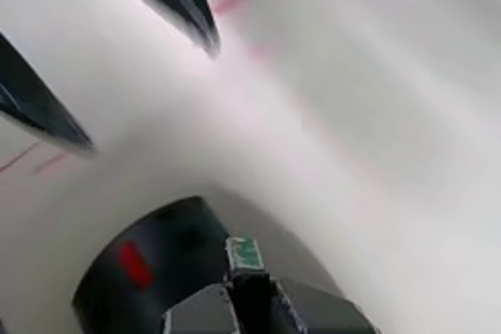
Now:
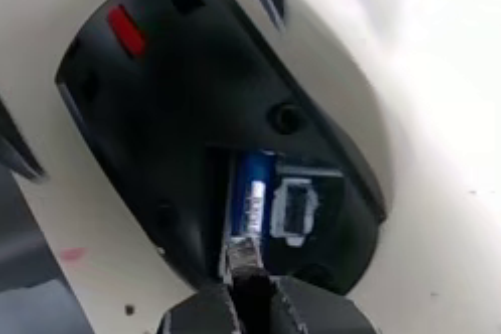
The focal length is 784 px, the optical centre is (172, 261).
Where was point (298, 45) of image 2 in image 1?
[289, 275]
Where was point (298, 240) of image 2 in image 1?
out of view
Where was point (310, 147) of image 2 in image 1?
out of view
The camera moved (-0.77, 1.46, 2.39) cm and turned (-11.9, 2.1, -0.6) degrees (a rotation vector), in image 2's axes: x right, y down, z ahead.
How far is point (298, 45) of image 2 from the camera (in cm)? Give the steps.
Match in image 1: (289, 275)
Lens distortion: small
Corrected for the turn = (289, 275) rotated by (11.9, -2.1, 0.6) degrees = (262, 112)
Parallax in y = 112 - 45 = 67 px
Pixels from centre = 112 - 261 = -149 px
Depth = (focal length · move down - pixels from centre · move ahead) / parallax = (784 · 1.46 - (-149) · 2.39) / 67 = (1144.64 - (-356.11)) / 67 = 1500.75 / 67 = 22.4 cm
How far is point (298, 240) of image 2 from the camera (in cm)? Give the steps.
Match in image 1: out of view, so can't triangulate
Depth ≈ 20.1 cm
